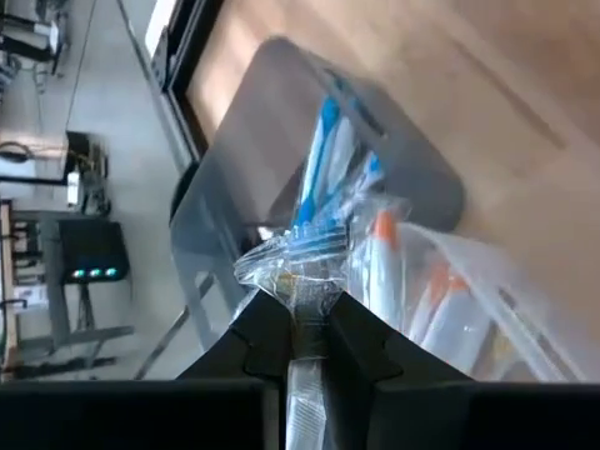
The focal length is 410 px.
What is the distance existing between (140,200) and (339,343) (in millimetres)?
3106

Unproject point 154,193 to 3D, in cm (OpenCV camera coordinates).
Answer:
(-99.7, -21.8, 270.9)

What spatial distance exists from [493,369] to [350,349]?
0.165 metres

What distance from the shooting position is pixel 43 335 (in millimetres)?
2909

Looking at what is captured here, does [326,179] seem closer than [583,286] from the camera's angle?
No

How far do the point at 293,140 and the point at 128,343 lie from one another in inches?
128.90

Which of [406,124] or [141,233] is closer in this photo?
[406,124]

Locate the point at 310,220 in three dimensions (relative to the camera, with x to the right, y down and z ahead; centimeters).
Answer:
(0.7, -0.3, 27.9)

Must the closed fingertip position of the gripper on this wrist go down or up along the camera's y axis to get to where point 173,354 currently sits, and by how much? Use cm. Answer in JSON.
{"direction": "down", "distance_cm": 79.7}

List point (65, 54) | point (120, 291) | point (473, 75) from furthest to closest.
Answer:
point (65, 54) > point (120, 291) > point (473, 75)

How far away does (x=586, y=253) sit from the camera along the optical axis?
0.593 feet

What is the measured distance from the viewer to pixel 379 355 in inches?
2.57

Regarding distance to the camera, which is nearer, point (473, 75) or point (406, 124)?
point (473, 75)

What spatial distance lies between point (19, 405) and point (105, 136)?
4.082 meters

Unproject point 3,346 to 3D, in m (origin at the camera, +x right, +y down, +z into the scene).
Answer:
(-2.134, 0.877, 2.736)

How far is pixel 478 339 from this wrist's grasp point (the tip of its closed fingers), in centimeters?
12.2

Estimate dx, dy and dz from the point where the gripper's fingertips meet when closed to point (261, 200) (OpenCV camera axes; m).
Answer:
(-0.036, -0.042, 0.247)

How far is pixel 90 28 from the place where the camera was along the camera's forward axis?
3992 mm

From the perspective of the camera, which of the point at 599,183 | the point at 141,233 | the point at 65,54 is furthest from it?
the point at 65,54

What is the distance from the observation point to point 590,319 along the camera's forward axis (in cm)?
17.9

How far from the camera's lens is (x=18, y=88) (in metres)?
4.469

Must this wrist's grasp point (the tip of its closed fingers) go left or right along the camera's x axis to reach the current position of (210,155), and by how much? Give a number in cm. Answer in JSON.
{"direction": "left", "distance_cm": 6.9}

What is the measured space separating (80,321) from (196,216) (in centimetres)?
336.7

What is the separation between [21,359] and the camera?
9.488 ft

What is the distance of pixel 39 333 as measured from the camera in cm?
290.7

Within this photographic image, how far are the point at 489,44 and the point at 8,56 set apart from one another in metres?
5.844

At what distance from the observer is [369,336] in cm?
7.2
